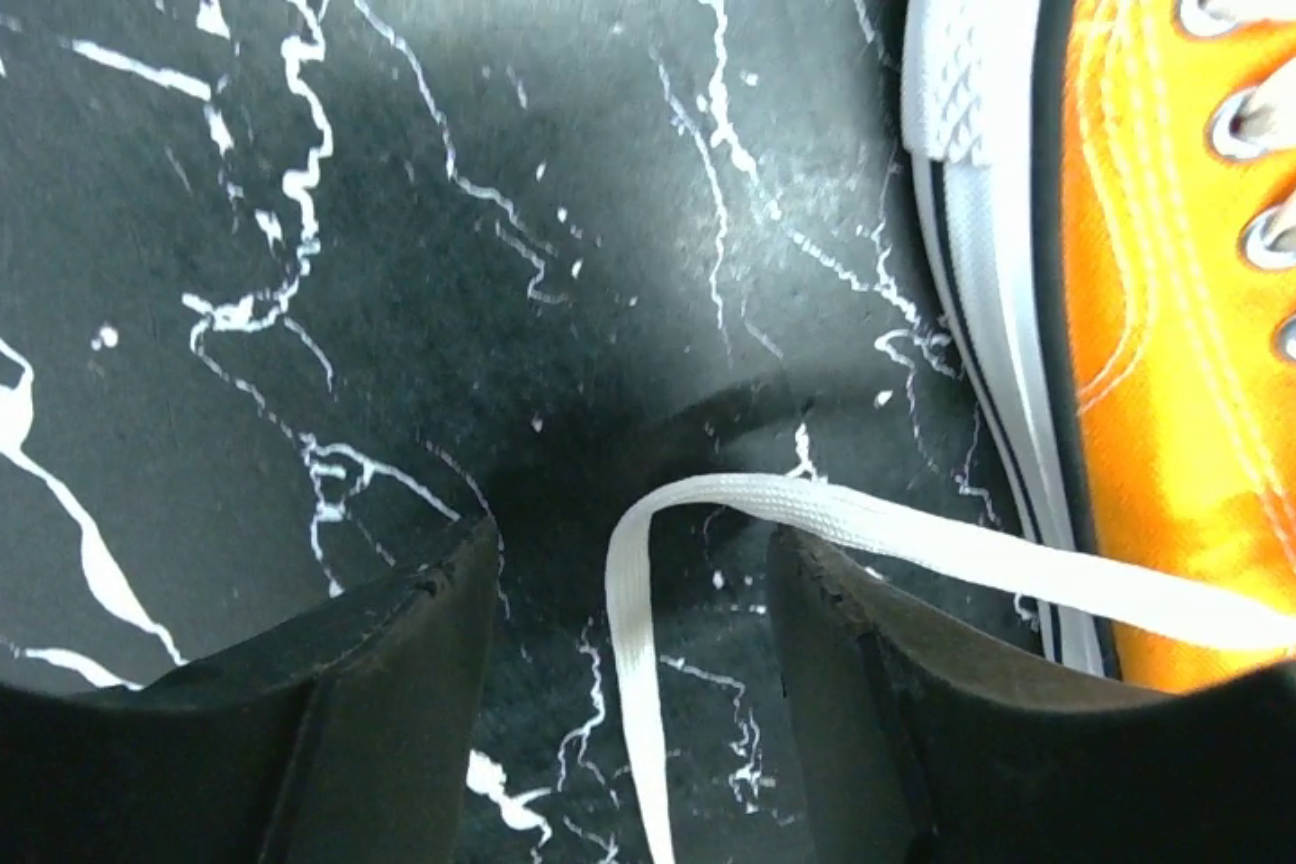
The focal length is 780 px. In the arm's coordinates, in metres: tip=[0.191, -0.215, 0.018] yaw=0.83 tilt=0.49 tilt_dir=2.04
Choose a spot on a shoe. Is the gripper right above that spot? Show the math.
Shoe: at (1161, 143)
Going straight down, the gripper lands at: (623, 517)
Error right in the image ≈ 0.067 m
Error up in the image ≈ 0.072 m
Image right, in the arm's axes = (cos(yaw), sin(yaw)) = (cos(0.83), sin(0.83)) = (0.675, 0.738)
Image up, in the arm's axes = (-sin(yaw), cos(yaw)) = (-0.738, 0.675)
Move = error right × image right + error up × image up = 0.067 × (0.675, 0.738) + 0.072 × (-0.738, 0.675) = (-0.008, 0.098) m
New position = tip + move = (0.191, -0.215) + (-0.008, 0.098) = (0.183, -0.117) m
Distance to move = √((-0.008)² + 0.098²) = 0.098 m
Lined up (within 0.02 m)? 0.098 ≥ 0.02, so no
